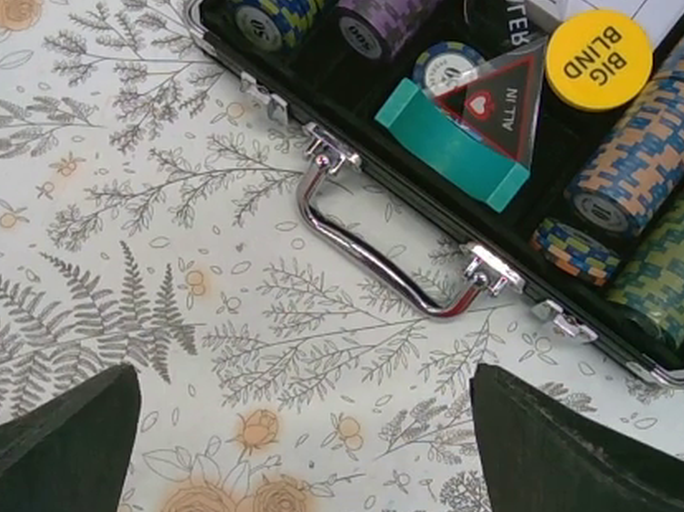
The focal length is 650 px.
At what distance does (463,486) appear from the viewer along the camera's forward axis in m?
0.314

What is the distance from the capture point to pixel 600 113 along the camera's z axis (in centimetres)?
32.7

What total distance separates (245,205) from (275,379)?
92 millimetres

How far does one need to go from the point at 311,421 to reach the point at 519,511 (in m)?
0.211

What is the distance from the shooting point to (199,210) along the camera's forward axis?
0.340 m

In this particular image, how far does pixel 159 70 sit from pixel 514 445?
302mm

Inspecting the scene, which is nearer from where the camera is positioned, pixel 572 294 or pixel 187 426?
pixel 572 294

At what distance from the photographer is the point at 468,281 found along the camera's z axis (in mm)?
320

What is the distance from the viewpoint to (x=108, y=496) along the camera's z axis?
0.123 meters

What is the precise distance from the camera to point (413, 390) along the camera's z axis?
32.3cm

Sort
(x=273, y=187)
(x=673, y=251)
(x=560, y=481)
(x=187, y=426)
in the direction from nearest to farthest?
(x=560, y=481) → (x=673, y=251) → (x=187, y=426) → (x=273, y=187)

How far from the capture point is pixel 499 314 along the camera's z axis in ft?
1.089

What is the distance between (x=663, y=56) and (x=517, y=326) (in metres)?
0.151

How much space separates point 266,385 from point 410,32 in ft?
0.618

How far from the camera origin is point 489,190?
0.310 metres

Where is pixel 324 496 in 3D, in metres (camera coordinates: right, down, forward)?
(-0.009, 0.118, 0.312)

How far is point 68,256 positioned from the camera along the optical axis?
0.333 meters

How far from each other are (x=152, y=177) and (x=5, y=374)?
0.416 ft

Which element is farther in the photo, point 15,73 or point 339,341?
point 15,73

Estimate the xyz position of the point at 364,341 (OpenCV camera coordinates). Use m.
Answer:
(0.011, 0.043, 0.328)

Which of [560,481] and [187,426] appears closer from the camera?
[560,481]

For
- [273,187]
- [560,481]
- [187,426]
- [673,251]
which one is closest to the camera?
[560,481]

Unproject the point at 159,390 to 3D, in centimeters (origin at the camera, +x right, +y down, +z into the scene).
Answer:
(-9.2, 6.8, 32.0)
